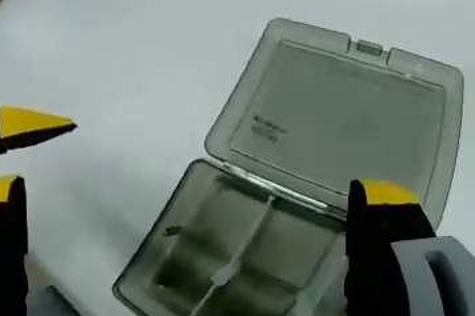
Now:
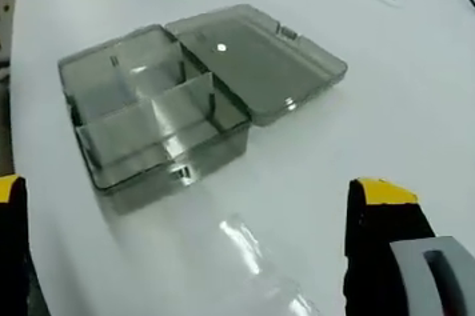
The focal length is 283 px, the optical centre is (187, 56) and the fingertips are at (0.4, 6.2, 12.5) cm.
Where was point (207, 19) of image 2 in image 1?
[250, 89]
